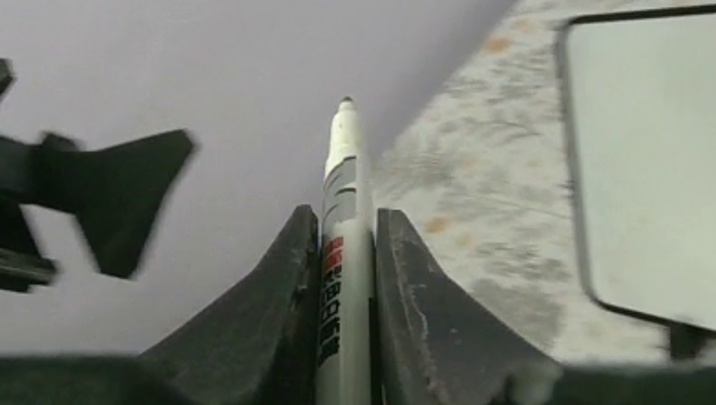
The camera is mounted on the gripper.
is the spot at pixel (477, 10) closer than 50 cm to the camera
Reply YES or NO.
NO
From this vantage point, how far off is the spot at pixel (402, 110), in cm? Reply in plain English.
That's 96.8 cm.
Distance of the spot at pixel (242, 124) from the lens, in cm? Reply in plain English.
Roughly 85.7 cm.
Please tell me the depth of the spot at pixel (579, 214) as seen from the camera. Answer in cm. Reply in plain English.
56.4 cm.
